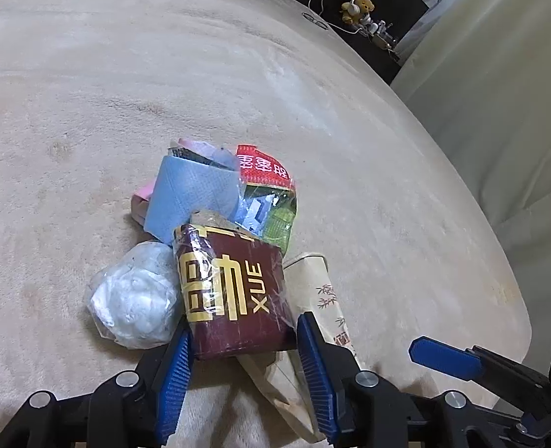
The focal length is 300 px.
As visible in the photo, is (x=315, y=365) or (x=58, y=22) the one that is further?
(x=58, y=22)

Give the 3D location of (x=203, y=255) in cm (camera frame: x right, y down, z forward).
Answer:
(-2.6, 1.1, 10.6)

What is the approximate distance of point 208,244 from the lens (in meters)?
0.109

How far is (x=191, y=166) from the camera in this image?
0.420 ft

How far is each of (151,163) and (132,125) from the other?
0.115 feet

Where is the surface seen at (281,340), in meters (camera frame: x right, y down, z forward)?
(0.003, 0.045, 0.113)

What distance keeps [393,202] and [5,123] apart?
1.322 ft

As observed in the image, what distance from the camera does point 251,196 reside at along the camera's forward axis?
16.3 centimetres

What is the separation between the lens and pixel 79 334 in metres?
0.114

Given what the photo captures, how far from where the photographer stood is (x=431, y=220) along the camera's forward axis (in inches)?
16.91

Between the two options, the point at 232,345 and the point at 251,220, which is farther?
the point at 251,220

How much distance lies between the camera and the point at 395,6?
1.610m

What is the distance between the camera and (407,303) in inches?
10.75

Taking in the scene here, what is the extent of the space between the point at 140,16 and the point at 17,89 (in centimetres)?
24.0

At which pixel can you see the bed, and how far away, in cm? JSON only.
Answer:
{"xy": [27, 116], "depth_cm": 14.3}

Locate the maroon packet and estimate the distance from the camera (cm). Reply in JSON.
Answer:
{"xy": [232, 293], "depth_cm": 10.6}

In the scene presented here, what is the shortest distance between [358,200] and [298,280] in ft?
0.609

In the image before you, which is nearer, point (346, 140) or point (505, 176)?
point (346, 140)

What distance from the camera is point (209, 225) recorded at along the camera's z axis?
114 millimetres
